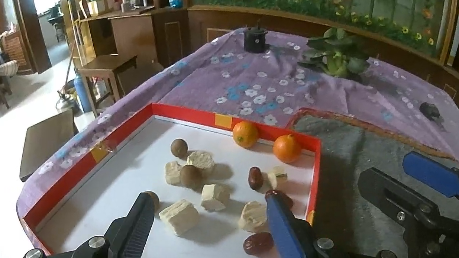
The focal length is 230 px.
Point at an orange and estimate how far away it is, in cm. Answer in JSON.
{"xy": [285, 148], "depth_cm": 25.7}
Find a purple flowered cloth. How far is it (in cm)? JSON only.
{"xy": [265, 88], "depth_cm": 43.3}
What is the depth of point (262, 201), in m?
0.228
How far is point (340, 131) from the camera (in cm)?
31.8
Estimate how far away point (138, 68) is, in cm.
140.8
